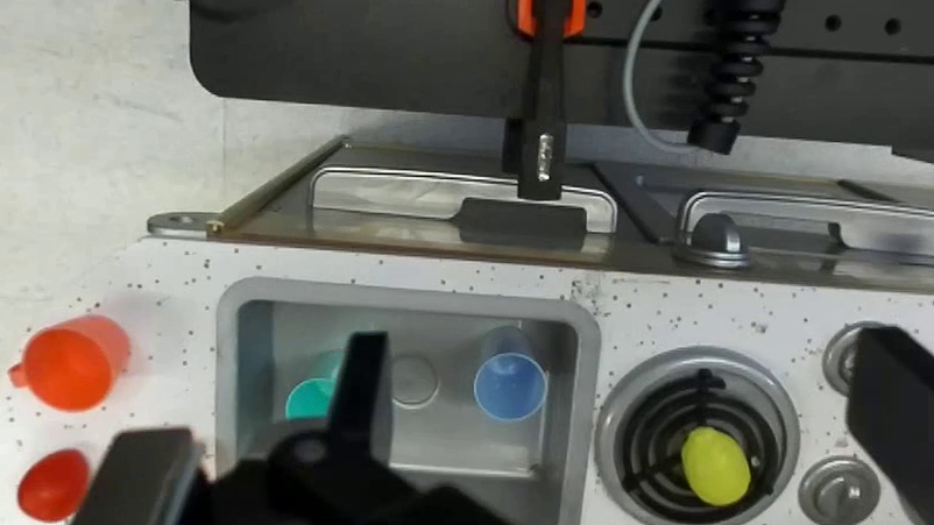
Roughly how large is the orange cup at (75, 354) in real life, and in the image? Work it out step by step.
Actual size ≈ 6.3 cm
Edges: (45, 403), (100, 316)
Size in the image = √((100 - 45)² + (403 - 316)²) = 103 px
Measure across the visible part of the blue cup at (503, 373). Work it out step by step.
Actual size ≈ 4.5 cm
Edges: (476, 373), (545, 373)
Size in the image = 545 - 476 = 69 px
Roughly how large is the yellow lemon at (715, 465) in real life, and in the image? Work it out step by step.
Actual size ≈ 5.2 cm
Edges: (703, 427), (728, 505)
Size in the image = √((728 - 703)² + (505 - 427)²) = 82 px
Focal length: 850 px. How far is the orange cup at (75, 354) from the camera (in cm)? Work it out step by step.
Distance = focal length × actual size / size in the image = 850 × 6.3 / 103 = 52.0 cm
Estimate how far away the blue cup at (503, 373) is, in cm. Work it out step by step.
Distance = focal length × actual size / size in the image = 850 × 4.5 / 69 = 55.4 cm
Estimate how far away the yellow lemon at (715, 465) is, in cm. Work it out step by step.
Distance = focal length × actual size / size in the image = 850 × 5.2 / 82 = 53.9 cm
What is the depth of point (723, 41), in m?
0.348
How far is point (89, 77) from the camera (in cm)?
106.6
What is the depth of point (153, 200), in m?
1.102
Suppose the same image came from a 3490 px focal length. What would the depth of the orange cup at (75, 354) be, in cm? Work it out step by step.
Distance = focal length × actual size / size in the image = 3490 × 6.3 / 103 = 213.5 cm
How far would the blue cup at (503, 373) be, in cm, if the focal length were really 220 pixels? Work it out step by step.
Distance = focal length × actual size / size in the image = 220 × 4.5 / 69 = 14.3 cm
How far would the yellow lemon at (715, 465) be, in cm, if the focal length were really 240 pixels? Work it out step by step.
Distance = focal length × actual size / size in the image = 240 × 5.2 / 82 = 15.2 cm
